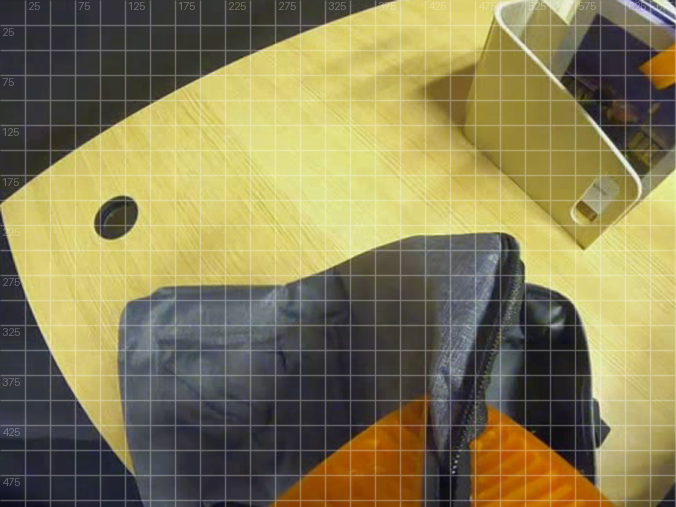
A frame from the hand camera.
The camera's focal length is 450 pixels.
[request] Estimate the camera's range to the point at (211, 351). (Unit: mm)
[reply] Maybe 386 millimeters.
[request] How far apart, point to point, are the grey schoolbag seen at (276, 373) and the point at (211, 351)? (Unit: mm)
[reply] Estimated: 64 millimeters.
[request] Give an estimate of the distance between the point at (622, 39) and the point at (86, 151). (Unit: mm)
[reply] About 633 millimeters apart.
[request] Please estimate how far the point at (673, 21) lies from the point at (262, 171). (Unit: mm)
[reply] Just about 452 millimeters.
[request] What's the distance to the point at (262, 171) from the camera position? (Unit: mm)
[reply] The depth is 505 millimeters.
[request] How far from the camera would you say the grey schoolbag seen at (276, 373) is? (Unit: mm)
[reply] Depth: 378 millimeters.
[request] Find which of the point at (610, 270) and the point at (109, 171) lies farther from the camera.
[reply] The point at (109, 171) is the farther one.
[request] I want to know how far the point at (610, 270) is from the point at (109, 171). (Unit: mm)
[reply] Around 629 millimeters, point to point.
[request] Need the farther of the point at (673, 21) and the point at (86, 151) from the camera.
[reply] The point at (86, 151) is deeper.
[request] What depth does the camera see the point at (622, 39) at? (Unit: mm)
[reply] 271 millimeters or so.
